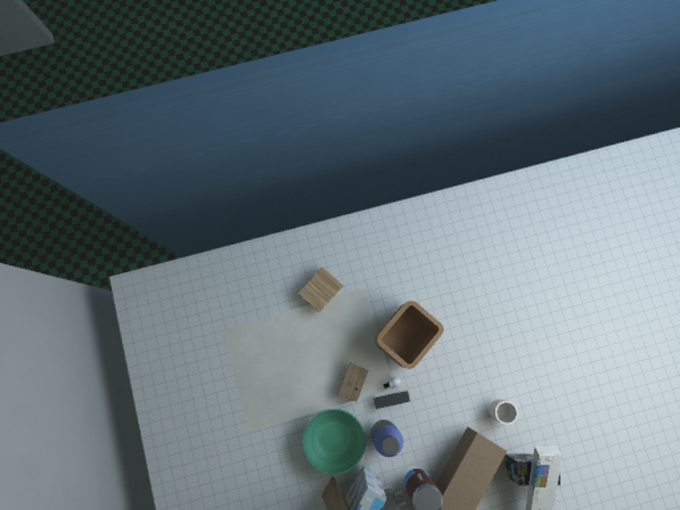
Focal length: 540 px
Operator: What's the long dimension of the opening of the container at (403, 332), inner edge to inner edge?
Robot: ~0.091 m
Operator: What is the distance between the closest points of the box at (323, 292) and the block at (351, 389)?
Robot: ~0.118 m
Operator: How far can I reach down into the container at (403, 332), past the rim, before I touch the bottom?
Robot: ~0.077 m
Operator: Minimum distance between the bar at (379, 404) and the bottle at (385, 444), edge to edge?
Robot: ~0.024 m
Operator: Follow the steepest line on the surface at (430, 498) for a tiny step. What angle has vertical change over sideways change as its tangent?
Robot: ~1°
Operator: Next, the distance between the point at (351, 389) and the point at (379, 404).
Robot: ~0.063 m
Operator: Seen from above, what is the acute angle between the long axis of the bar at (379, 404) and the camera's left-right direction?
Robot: ~12°
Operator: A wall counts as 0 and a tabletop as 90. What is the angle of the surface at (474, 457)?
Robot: ~89°
